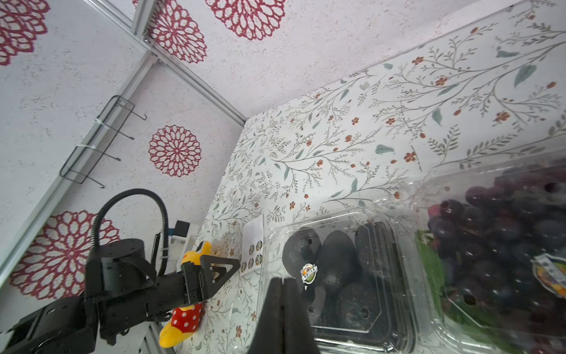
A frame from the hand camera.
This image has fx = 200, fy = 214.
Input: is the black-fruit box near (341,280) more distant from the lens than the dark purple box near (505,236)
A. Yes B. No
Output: A
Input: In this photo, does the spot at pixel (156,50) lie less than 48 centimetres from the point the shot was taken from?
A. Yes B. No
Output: B
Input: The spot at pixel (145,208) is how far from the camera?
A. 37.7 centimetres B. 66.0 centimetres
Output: B
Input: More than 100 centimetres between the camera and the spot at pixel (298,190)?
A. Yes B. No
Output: B
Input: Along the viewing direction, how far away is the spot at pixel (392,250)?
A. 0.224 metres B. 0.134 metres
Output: A
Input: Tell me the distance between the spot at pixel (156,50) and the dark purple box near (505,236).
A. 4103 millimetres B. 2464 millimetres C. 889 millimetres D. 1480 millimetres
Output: C
